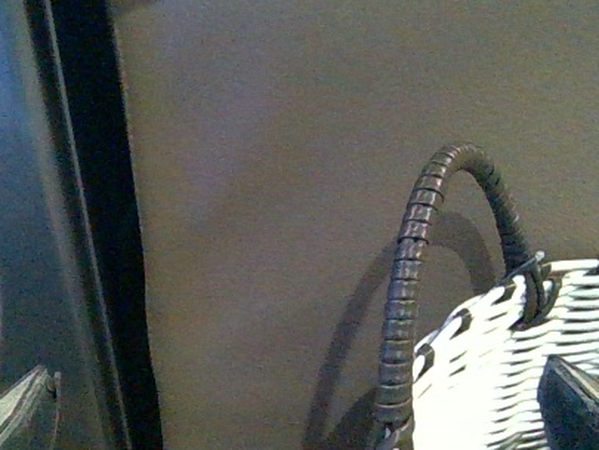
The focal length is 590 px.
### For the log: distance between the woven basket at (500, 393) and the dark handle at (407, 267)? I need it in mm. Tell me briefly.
About 162 millimeters.

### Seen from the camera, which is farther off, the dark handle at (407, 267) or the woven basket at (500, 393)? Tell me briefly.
The woven basket, it's more distant.

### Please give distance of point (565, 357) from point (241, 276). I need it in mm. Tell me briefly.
~185 millimeters

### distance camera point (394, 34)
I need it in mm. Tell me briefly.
Depth: 271 millimeters.

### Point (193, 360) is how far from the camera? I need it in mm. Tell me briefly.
Point (193, 360) sits about 351 millimeters away.

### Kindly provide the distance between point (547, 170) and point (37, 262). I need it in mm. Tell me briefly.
~260 millimeters

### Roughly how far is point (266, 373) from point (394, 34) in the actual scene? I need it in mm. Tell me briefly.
approx 203 millimeters

